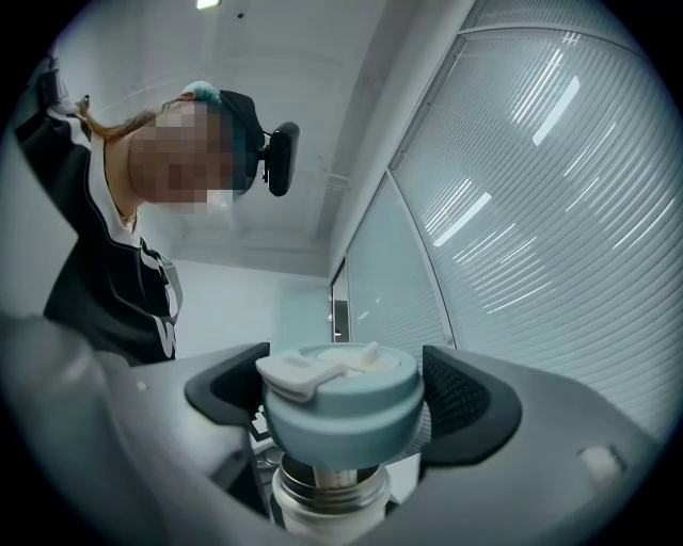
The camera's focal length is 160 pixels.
How far is the spot at (344, 257) from where the picture was taken in m? Round it. Digits only.
2.0
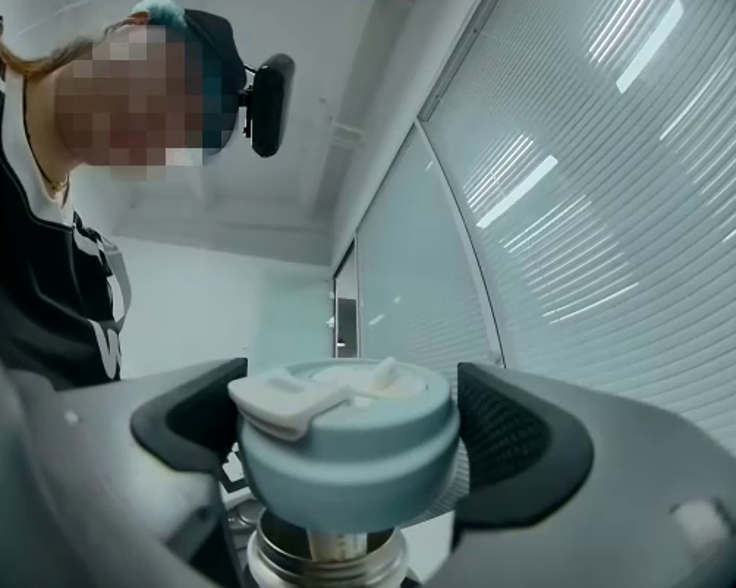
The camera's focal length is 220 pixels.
How far is the spot at (159, 242) from where the picture was taken in m? Round it. Digits only.
2.0
